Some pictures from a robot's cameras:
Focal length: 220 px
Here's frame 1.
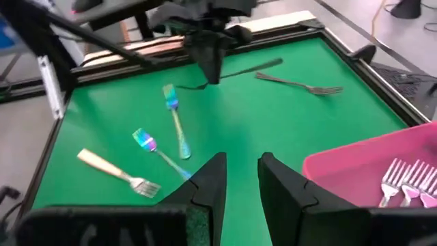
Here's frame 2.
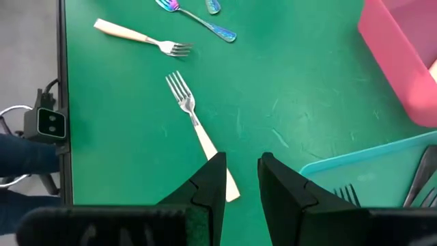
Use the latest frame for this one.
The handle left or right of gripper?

left

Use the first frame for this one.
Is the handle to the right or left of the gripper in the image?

left

